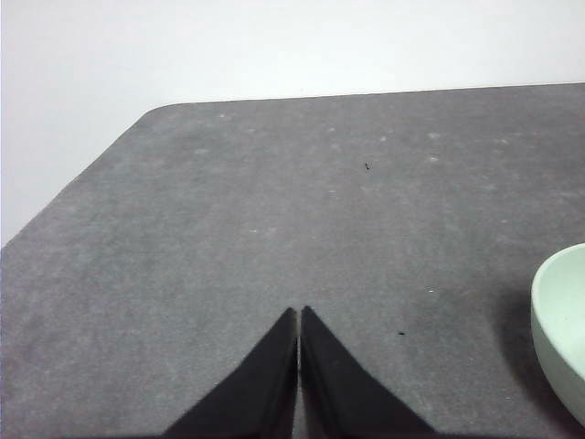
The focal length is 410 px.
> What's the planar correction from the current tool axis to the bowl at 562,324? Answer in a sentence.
To center the bowl at 562,324 on the tool axis, the gripper moves 154 mm right and 72 mm down.
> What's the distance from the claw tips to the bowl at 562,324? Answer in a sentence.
The gap between the jaw tips and the bowl at 562,324 is about 199 mm.
